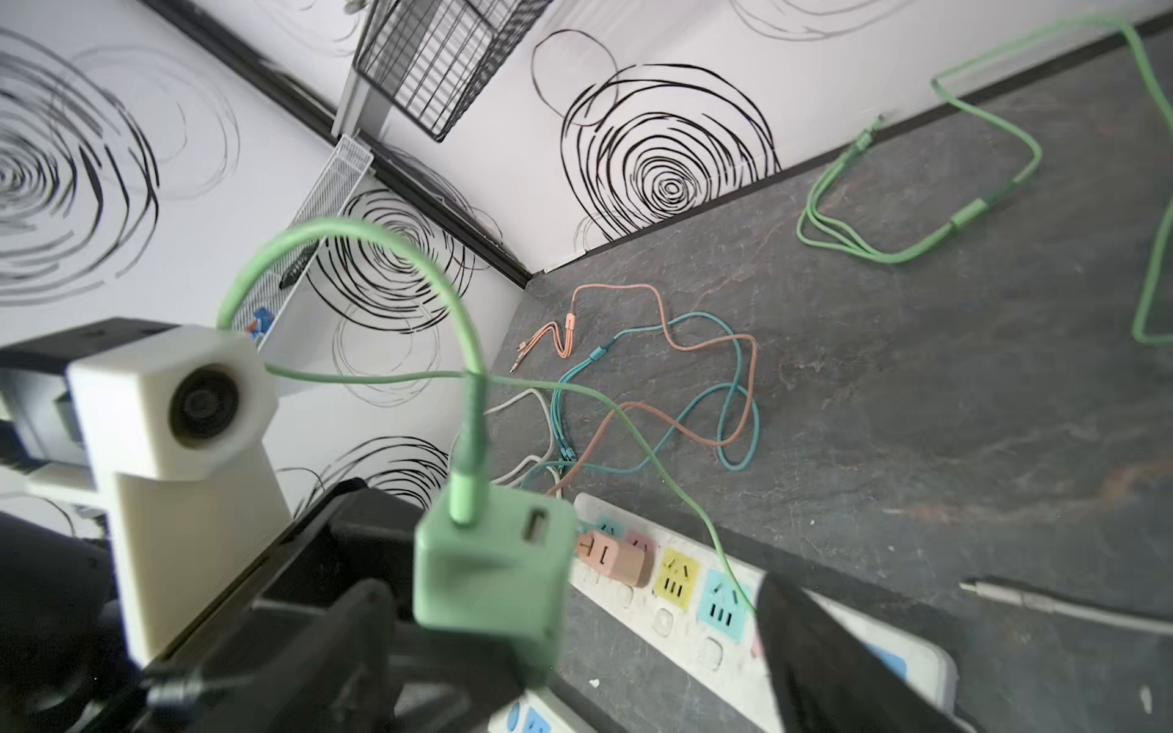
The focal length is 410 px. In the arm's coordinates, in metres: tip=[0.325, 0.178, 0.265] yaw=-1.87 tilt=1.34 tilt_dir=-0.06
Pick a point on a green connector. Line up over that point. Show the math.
Green connector: at (490, 566)
Where the gripper would land: (900, 704)
Offset right in the image ≈ -0.014 m
Offset up in the image ≈ 0.007 m
Image right, in the arm's axes = (cos(yaw), sin(yaw)) = (cos(-1.87), sin(-1.87)) = (-0.295, -0.956)
Image up, in the arm's axes = (-sin(yaw), cos(yaw)) = (0.956, -0.295)
Move = offset right × image right + offset up × image up = -0.014 × (-0.295, -0.956) + 0.007 × (0.956, -0.295) = (0.011, 0.011) m
Target = tip + move = (0.325, 0.178) + (0.011, 0.011) = (0.336, 0.189) m
Length of the move = √(0.011² + 0.011²) = 0.016 m
Lined up before moving (within 0.02 m)? 0.016 < 0.02, so yes
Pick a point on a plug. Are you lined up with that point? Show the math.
Plug: at (608, 556)
Where the gripper would land: (900, 704)
Offset right in the image ≈ -0.136 m
Offset up in the image ≈ 0.092 m
Image right, in the arm's axes = (cos(yaw), sin(yaw)) = (cos(-1.87), sin(-1.87)) = (-0.295, -0.956)
Image up, in the arm's axes = (-sin(yaw), cos(yaw)) = (0.956, -0.295)
Move = offset right × image right + offset up × image up = -0.136 × (-0.295, -0.956) + 0.092 × (0.956, -0.295) = (0.128, 0.103) m
Target = tip + move = (0.325, 0.178) + (0.128, 0.103) = (0.453, 0.281) m
Length of the move = √(0.128² + 0.103²) = 0.164 m
Lined up (within 0.02 m)? 0.164 ≥ 0.02, so no
